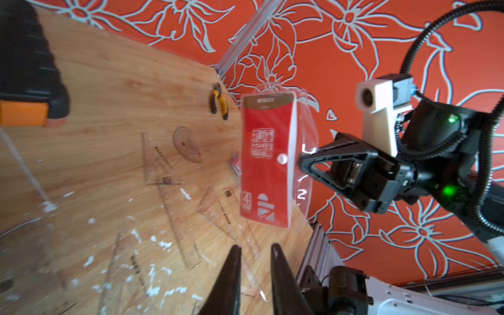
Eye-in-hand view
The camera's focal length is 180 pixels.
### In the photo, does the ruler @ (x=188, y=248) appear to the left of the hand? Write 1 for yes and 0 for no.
1

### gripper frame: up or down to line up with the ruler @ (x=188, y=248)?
down

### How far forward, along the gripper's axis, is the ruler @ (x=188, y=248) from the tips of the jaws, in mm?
133

